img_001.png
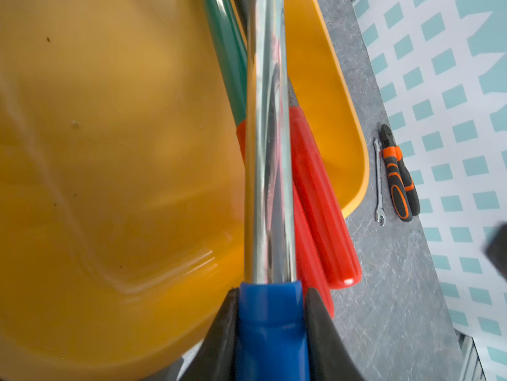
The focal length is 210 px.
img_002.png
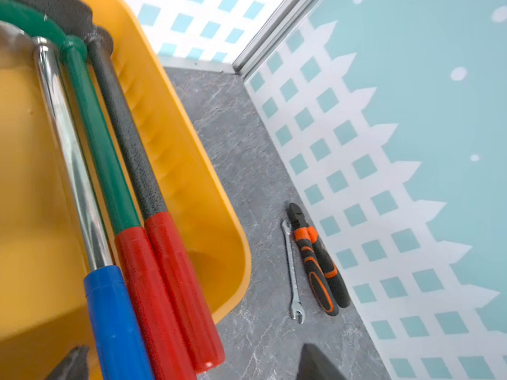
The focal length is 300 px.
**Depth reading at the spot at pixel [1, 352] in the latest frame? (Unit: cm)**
18 centimeters

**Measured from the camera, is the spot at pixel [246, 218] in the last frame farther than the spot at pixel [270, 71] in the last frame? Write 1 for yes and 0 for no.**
0

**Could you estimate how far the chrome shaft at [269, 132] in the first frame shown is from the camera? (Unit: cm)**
10 centimeters

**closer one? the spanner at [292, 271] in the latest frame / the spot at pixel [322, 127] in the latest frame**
the spanner at [292, 271] in the latest frame

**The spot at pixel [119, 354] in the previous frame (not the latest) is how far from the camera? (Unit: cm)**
9 centimeters

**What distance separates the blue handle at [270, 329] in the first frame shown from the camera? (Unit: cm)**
8 centimeters

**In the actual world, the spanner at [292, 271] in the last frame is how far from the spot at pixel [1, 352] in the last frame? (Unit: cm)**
35 centimeters

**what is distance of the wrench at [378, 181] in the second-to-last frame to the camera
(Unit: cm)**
33 centimeters

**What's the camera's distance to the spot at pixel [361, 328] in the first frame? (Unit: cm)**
26 centimeters

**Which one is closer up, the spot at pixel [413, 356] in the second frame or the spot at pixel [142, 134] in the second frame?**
the spot at pixel [142, 134] in the second frame

